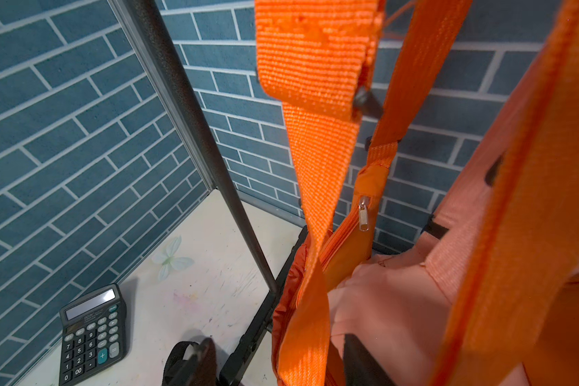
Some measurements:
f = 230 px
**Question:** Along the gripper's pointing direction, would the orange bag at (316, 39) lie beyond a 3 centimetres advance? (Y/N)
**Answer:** N

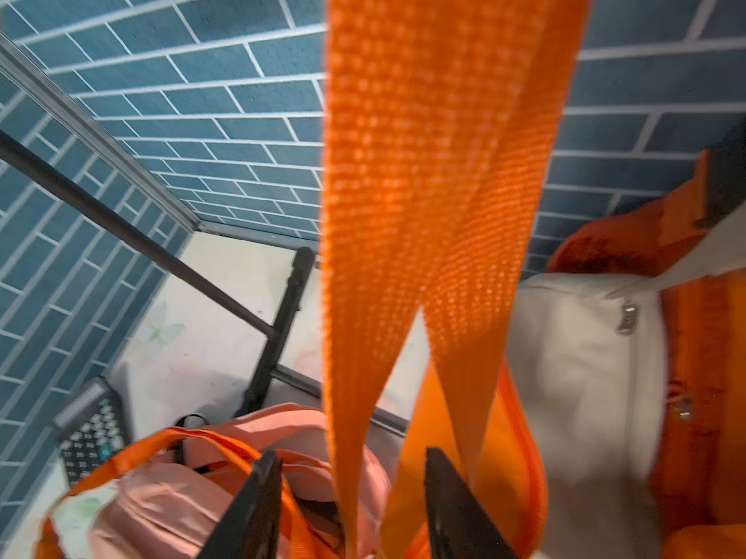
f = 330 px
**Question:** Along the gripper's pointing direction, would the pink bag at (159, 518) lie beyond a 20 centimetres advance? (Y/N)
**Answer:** N

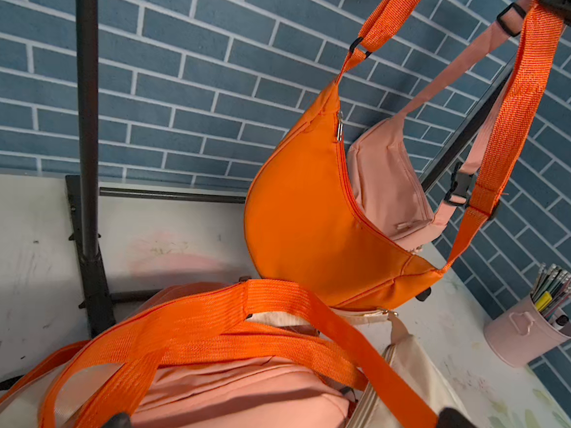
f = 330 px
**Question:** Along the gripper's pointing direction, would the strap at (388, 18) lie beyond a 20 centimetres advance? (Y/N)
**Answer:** Y

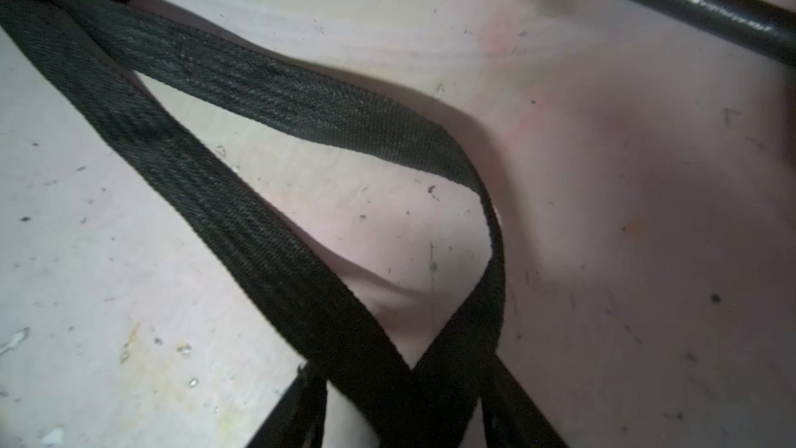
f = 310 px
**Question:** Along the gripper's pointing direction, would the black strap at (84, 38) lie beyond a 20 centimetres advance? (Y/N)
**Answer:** N

